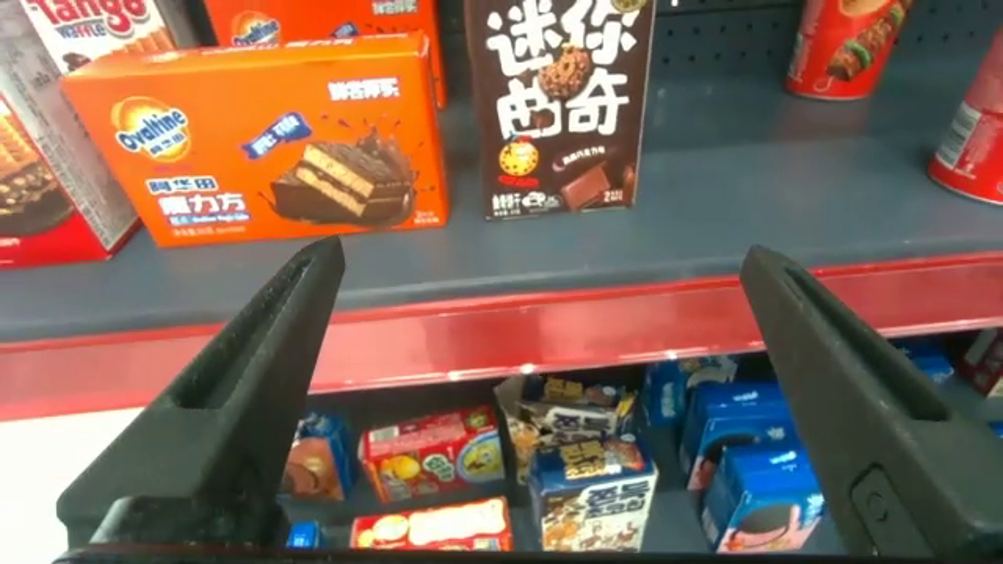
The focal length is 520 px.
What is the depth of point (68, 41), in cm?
37.5
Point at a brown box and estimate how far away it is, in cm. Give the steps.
Location: (560, 102)
Opposite edges: (477, 109), (644, 109)
Span in pixels = 644 - 477 = 167 px
Actual span ~ 8.9 cm
Depth = focal length * actual span / span in pixels = 520 * 8.9 / 167 = 27.7 cm
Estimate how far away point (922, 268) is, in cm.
25.3
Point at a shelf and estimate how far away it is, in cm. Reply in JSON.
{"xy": [707, 179], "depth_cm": 33.3}
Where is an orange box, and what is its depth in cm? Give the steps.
Location: (257, 133)
Opposite edges: (101, 152), (437, 128)
Span in pixels = sqrt((437 - 101)**2 + (152 - 128)**2) = 337 px
Actual span ~ 17.6 cm
Depth = focal length * actual span / span in pixels = 520 * 17.6 / 337 = 27.2 cm
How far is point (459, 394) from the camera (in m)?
0.622
